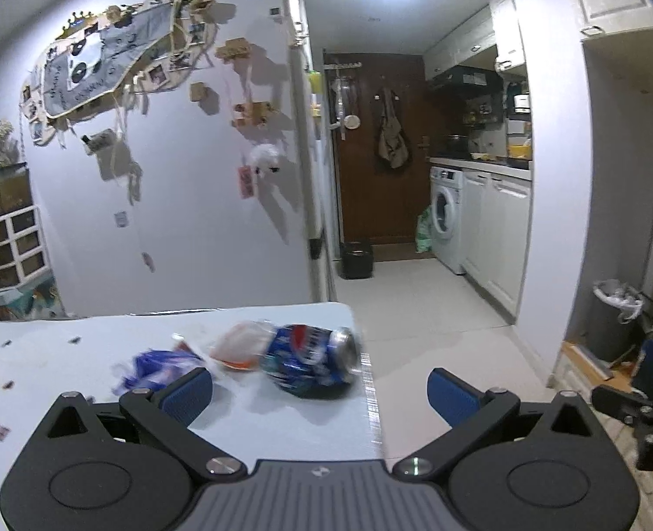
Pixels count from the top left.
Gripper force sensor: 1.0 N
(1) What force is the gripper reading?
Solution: 1.0 N
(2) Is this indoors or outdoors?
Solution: Indoors
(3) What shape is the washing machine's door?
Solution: Round
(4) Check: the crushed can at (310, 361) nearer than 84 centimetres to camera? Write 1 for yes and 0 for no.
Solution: 1
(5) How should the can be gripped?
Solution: Hold it gently around its sides, since its thin metal dents easily.
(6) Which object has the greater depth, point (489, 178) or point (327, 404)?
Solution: I'd go with point (489, 178).
